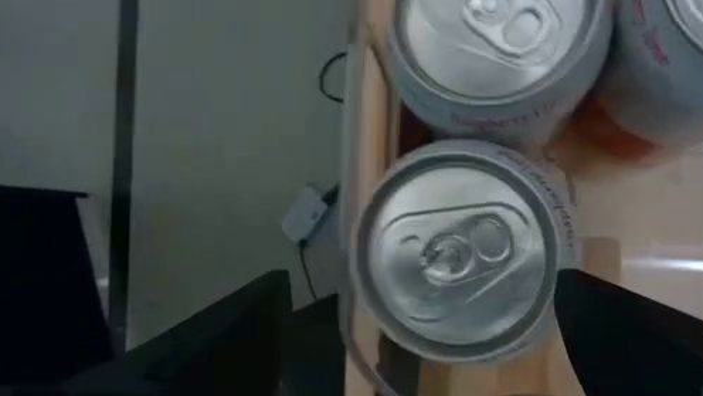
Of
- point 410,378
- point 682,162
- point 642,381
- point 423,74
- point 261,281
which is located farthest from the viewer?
point 410,378

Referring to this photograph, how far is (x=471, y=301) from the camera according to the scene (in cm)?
11.3

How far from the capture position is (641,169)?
0.205 metres

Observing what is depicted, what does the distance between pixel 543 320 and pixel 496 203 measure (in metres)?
0.031

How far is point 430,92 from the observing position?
0.117 metres

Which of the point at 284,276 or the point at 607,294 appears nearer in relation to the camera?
the point at 607,294

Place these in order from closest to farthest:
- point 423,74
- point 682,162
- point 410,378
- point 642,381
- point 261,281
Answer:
point 642,381 < point 261,281 < point 423,74 < point 682,162 < point 410,378

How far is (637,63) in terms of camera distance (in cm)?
11.7

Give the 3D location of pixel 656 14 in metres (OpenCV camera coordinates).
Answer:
(0.073, -0.044, 0.107)

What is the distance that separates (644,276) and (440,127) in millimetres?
144

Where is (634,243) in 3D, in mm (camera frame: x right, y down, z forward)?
(132, 21, 205)

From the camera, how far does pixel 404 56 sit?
119mm

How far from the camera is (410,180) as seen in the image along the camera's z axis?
0.118m

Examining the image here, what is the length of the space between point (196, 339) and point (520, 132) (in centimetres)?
9.8

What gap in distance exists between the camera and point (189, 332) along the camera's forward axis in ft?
0.242

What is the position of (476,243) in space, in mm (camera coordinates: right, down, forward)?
(31, 11, 112)

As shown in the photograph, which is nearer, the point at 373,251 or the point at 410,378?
the point at 373,251

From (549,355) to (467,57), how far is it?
0.166 meters

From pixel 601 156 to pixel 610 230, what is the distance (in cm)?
3.5

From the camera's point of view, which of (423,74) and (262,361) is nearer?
(262,361)

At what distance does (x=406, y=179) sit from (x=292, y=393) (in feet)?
0.616

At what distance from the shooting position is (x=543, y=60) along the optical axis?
0.354 ft

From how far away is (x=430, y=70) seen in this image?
4.64 inches
